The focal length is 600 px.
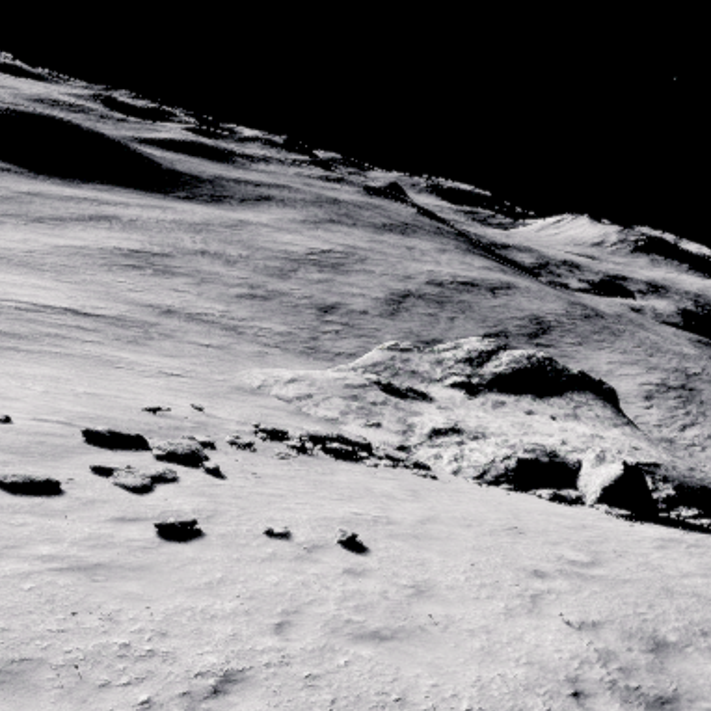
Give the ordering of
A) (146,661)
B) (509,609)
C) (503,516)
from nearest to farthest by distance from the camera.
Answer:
(146,661)
(509,609)
(503,516)

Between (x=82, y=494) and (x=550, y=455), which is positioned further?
(x=550, y=455)

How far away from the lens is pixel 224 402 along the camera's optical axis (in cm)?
2632

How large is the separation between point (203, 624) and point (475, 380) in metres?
34.4

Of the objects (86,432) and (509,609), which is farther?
(86,432)

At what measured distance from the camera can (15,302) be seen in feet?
124

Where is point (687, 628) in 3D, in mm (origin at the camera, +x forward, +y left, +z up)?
(9763, -6098, -5014)

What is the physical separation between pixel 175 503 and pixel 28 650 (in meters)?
5.34

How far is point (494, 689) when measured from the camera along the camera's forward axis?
7.17m

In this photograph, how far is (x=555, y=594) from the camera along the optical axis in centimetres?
1043

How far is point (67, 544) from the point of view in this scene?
9.45m

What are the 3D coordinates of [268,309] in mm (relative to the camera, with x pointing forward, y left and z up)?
(58226, 7635, 3929)

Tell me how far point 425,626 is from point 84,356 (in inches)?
952

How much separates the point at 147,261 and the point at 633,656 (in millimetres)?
66284

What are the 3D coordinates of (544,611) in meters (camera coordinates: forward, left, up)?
(9.65, -3.30, -4.48)

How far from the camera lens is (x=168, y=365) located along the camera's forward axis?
31.5 m

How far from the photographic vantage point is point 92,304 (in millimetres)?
43260

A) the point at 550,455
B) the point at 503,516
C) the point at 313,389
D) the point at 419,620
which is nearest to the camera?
the point at 419,620

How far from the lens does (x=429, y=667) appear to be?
24.5 feet

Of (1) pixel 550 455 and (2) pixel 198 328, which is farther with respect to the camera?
(2) pixel 198 328

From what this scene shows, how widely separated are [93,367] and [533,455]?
18.7 metres

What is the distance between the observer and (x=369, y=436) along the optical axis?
26.8 metres

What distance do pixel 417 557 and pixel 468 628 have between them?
2598 mm
